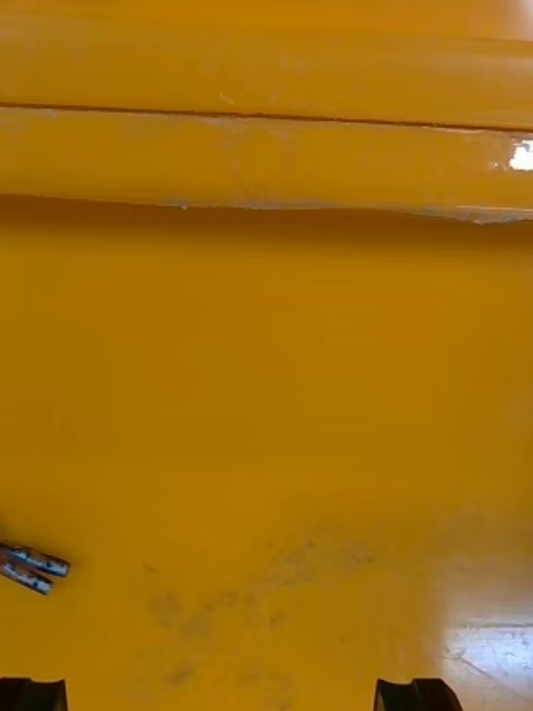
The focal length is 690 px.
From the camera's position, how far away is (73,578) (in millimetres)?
216

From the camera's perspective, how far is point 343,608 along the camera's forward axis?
227mm

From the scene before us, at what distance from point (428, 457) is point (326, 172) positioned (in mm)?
117

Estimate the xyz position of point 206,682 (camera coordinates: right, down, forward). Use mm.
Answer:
(-20, 112, 230)

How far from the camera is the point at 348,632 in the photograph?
230 mm

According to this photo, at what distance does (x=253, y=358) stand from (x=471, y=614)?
4.62 inches

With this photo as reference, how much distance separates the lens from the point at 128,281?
192 mm

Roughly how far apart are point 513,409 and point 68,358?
0.445 feet

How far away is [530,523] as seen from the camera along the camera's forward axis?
0.740 ft

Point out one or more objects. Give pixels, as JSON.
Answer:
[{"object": "red-yellow cable", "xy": [30, 566]}]

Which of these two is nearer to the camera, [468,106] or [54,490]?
[468,106]

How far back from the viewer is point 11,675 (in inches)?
8.79

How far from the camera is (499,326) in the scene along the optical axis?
20.7cm

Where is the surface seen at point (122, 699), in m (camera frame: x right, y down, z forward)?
(-0.050, 0.119, 0.229)

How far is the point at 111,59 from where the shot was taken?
0.119 m

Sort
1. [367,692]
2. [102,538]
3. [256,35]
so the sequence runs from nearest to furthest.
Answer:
[256,35]
[102,538]
[367,692]

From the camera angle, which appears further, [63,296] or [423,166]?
[63,296]

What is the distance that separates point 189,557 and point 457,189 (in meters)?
0.143
